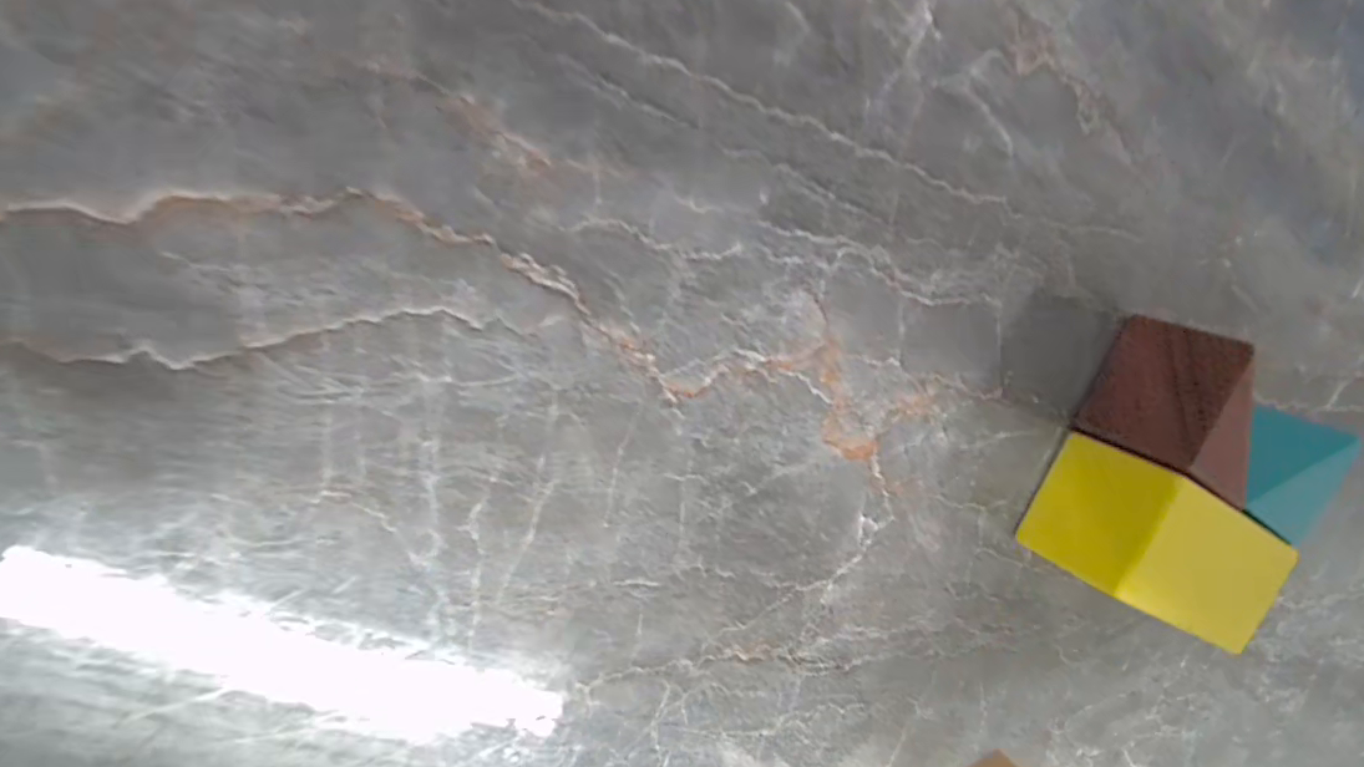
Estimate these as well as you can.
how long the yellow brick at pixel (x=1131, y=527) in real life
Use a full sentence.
The physical length of the yellow brick at pixel (x=1131, y=527) comes to roughly 6.6 cm.

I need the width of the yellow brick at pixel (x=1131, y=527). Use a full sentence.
To grasp the yellow brick at pixel (x=1131, y=527), the gripper must open about 2.9 cm.

